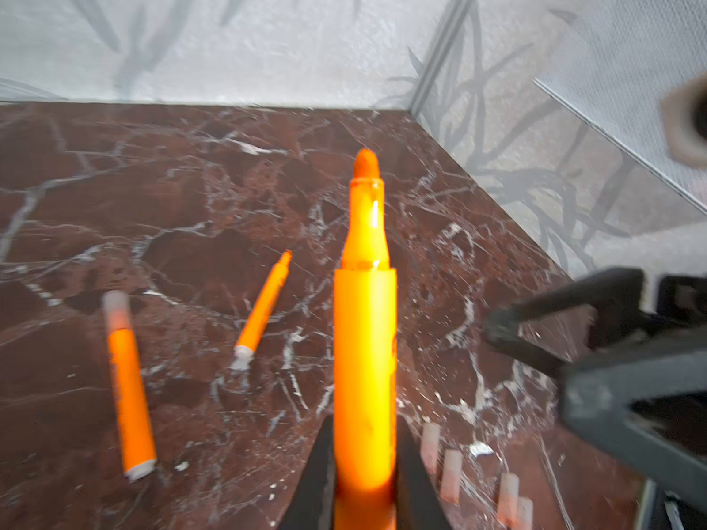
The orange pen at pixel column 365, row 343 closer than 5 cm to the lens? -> no
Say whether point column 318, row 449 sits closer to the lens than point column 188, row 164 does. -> yes
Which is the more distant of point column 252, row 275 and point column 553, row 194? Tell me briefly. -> It would be point column 553, row 194.
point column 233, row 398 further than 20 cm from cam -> yes
